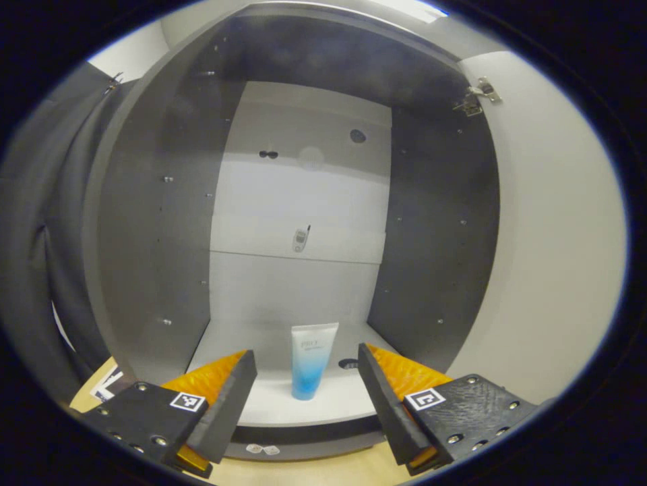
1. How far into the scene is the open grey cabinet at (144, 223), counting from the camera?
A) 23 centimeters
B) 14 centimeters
B)
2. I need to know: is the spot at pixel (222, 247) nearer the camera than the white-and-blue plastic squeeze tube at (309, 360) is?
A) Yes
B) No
B)
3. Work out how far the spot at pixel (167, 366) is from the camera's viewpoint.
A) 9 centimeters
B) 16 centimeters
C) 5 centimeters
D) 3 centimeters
B)
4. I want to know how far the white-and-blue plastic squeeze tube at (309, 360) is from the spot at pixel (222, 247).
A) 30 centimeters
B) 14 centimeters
A)
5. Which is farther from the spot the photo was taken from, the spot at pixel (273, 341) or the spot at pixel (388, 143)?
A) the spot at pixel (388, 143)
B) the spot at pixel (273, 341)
A)
